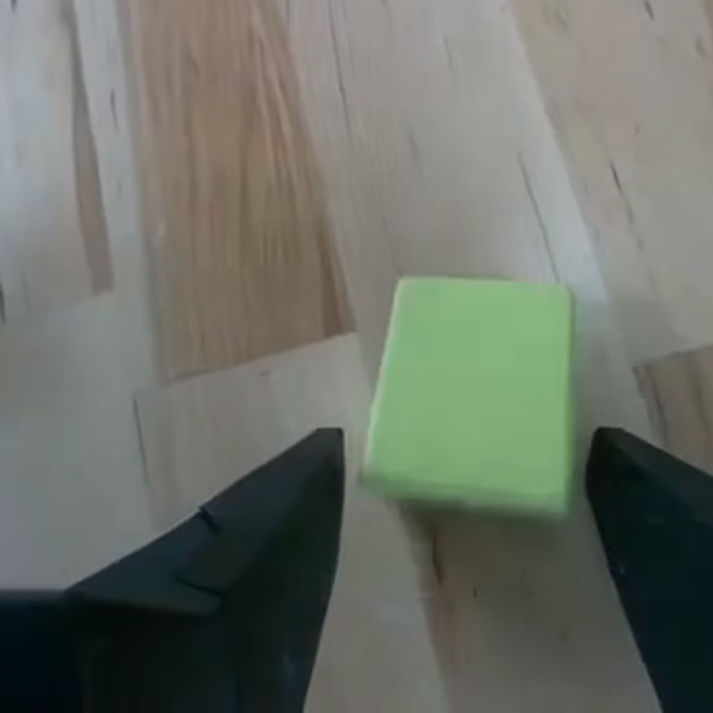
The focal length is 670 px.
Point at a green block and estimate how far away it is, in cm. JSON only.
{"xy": [472, 395], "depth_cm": 9.3}
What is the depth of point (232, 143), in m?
0.127
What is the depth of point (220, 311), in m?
0.121
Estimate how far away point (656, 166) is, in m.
0.114
